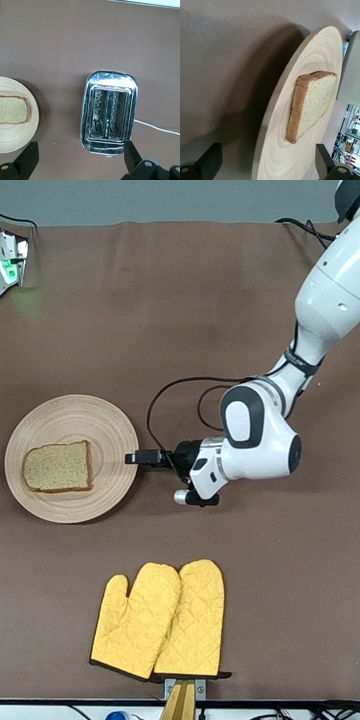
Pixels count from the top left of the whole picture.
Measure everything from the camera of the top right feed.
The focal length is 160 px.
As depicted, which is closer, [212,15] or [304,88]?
[212,15]

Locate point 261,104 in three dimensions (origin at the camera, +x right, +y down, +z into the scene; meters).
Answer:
(-0.010, 0.019, 0.211)

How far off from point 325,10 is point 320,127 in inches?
10.61

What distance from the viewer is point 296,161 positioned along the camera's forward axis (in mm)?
324

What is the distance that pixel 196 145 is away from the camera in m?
0.143

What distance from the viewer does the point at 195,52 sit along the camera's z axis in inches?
4.71

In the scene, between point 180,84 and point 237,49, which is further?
point 237,49

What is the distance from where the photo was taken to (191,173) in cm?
10.3

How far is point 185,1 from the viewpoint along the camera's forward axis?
0.345ft

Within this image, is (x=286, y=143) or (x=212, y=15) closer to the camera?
(x=212, y=15)

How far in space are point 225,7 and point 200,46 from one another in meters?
0.038

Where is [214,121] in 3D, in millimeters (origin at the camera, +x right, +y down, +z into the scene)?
(-52, 29, 152)

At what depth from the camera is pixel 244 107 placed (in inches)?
7.20

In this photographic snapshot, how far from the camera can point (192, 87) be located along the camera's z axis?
0.125 m

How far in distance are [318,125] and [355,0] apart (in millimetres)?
381

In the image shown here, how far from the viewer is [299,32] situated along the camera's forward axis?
0.240 metres

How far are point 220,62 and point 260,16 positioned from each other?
0.064 m
